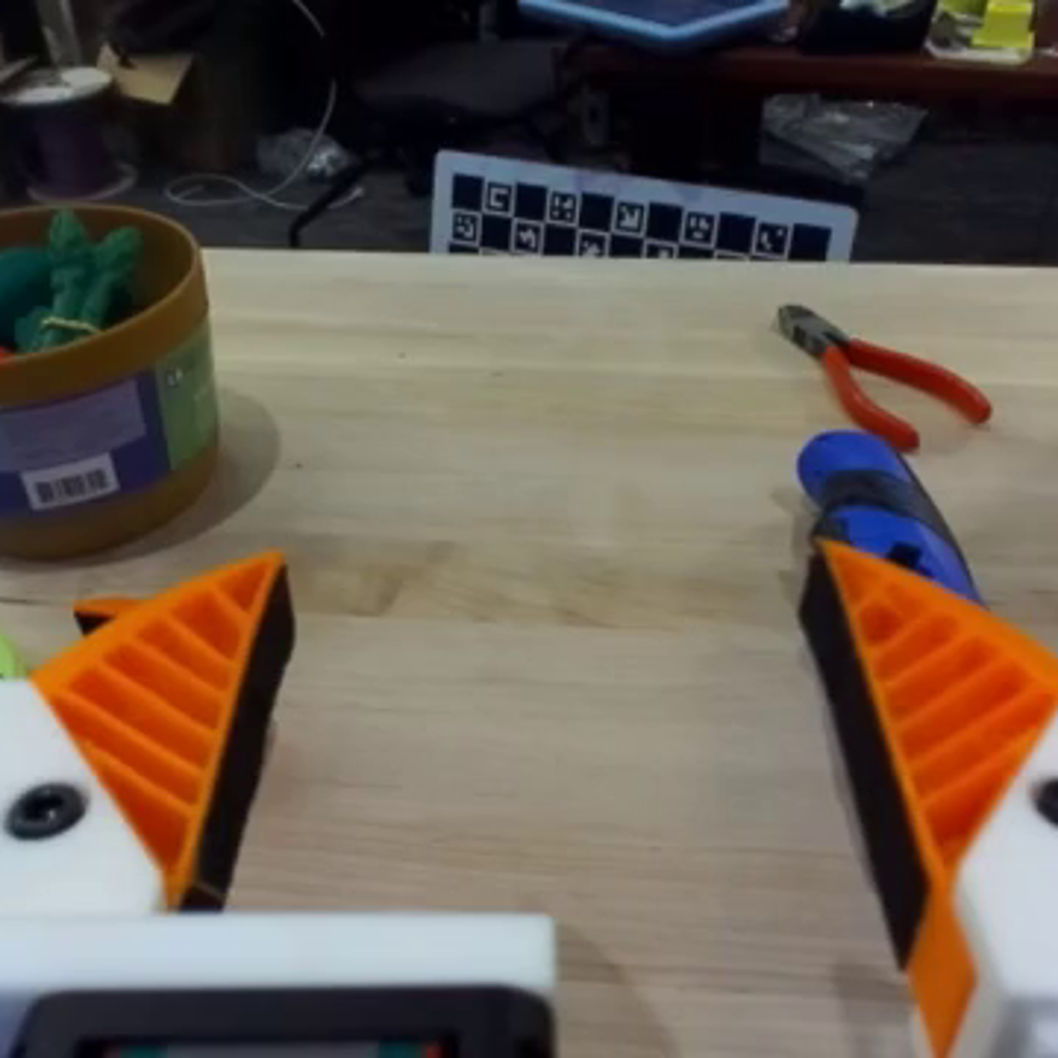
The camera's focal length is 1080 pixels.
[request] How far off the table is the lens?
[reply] The camera is at 28.7 cm.
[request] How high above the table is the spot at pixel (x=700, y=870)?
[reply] It's 0.0 cm up.
